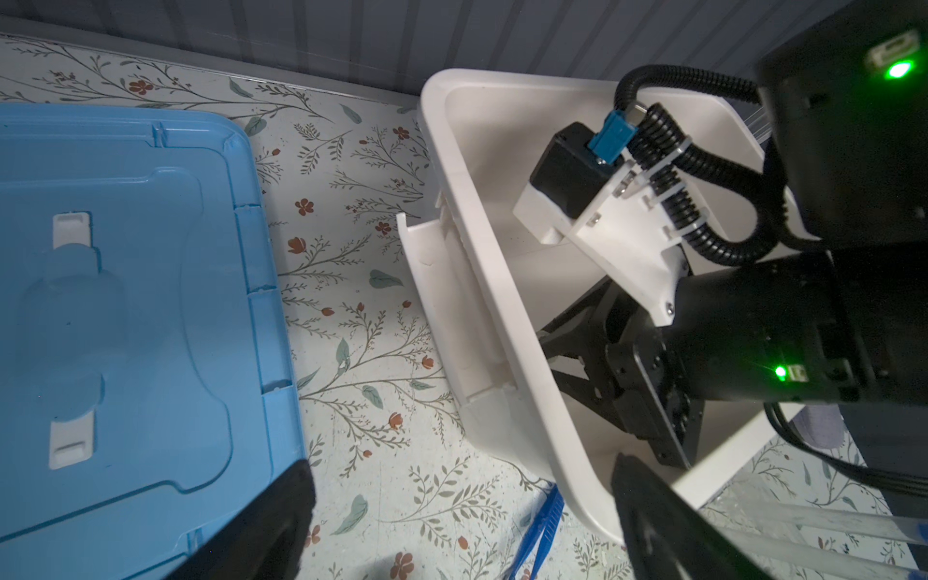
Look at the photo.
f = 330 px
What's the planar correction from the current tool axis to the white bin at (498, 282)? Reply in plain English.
Aligning the claw with the white bin at (498, 282) in the gripper's frame takes 1.7 centimeters right and 2.5 centimeters up.
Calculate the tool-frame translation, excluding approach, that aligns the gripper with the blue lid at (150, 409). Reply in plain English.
To center the blue lid at (150, 409) on the tool axis, the gripper moves 20.7 centimeters left and 7.5 centimeters down.
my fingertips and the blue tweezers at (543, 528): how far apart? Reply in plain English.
The distance from the fingertips to the blue tweezers at (543, 528) is 23.2 centimeters.
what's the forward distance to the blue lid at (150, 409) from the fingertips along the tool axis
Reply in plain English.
The approach-axis offset between the TCP and the blue lid at (150, 409) is 10.1 centimeters.
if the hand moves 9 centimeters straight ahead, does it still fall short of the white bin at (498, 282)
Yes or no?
no
